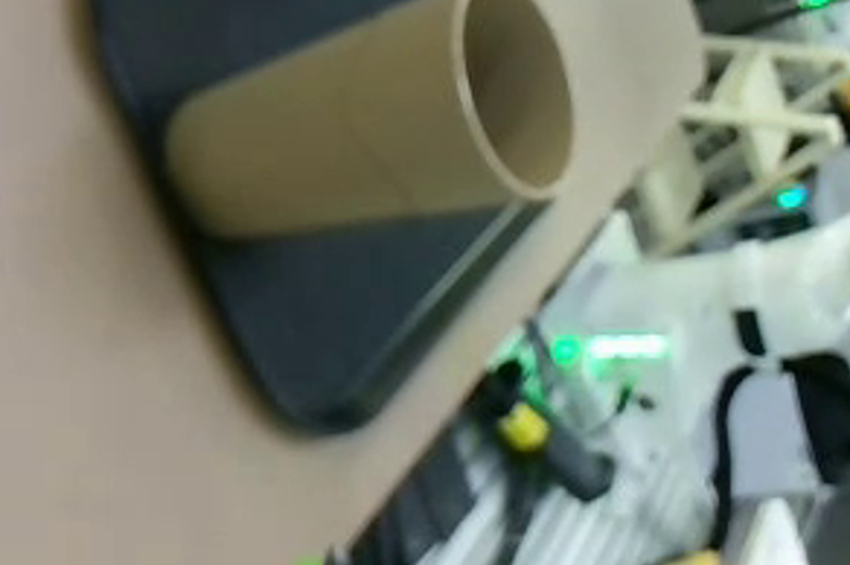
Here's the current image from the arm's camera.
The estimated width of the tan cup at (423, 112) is 2.9 inches.
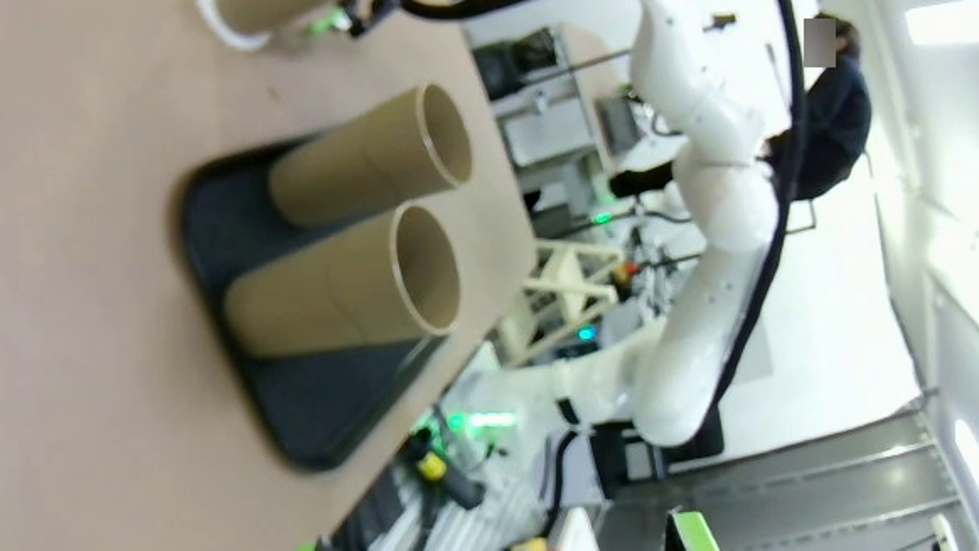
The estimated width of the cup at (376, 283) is 2.8 inches.
